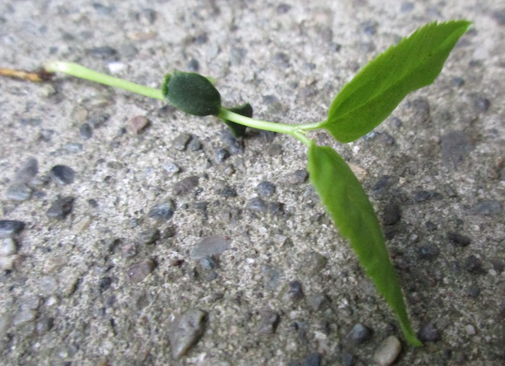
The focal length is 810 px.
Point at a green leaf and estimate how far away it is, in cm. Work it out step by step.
Pixel: (358, 225)
Edge pixels: (314, 143), (420, 345)
Size in the image = sqrt((420 - 314)^2 + (345 - 143)^2) = 228 px
Physical size: about 3.0 cm
Depth = focal length * physical size / size in the image = 810 * 3.0 / 228 = 10.7 cm
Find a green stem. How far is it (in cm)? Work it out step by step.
Pixel: (102, 78)
Edge pixels: (47, 63), (164, 98)
Size in the image = sqrt((164 - 47)^2 + (98 - 63)^2) = 122 px
Physical size: about 2.2 cm
Depth = focal length * physical size / size in the image = 810 * 2.2 / 122 = 14.6 cm
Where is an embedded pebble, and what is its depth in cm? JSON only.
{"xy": [186, 331], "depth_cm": 11.3}
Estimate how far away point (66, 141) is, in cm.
14.0
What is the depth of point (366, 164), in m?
0.133
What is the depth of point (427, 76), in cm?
11.8
